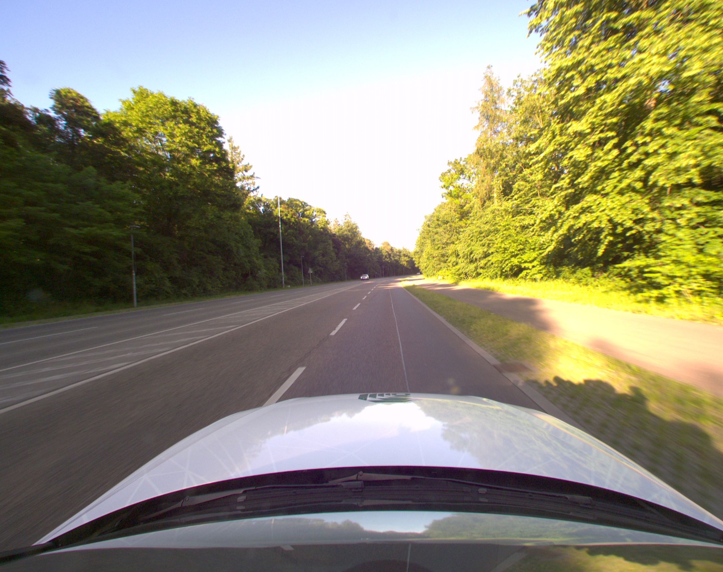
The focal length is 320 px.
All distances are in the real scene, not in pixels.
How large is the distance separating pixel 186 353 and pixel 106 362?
4.41 feet

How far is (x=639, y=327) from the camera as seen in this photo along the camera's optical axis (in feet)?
23.6

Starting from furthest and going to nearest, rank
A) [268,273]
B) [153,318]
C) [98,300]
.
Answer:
[268,273]
[98,300]
[153,318]

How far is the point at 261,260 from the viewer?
46.3 metres

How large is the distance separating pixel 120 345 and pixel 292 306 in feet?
29.7

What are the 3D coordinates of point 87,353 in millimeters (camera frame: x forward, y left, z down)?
(7460, 5997, 1449)

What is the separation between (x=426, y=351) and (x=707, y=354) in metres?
4.56

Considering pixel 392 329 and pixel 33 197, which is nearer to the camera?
pixel 392 329

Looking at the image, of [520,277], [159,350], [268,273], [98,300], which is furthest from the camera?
[268,273]

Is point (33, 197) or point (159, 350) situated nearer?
point (159, 350)

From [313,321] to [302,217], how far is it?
6269 cm

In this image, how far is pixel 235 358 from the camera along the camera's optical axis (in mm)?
6435

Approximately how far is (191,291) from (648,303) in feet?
102

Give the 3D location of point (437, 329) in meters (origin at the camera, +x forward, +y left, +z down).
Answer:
(8.80, -2.14, 1.19)

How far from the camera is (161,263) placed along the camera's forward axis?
26102 millimetres

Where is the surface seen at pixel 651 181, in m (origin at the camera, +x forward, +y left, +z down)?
(9.09, -8.89, -3.14)

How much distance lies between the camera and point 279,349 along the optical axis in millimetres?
6977

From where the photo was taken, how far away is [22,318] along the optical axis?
1663 cm

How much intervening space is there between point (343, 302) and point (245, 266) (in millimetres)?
23362

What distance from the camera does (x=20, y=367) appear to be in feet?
20.9

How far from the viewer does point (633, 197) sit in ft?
33.4

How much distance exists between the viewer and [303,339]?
7939 mm

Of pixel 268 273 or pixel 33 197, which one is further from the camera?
pixel 268 273
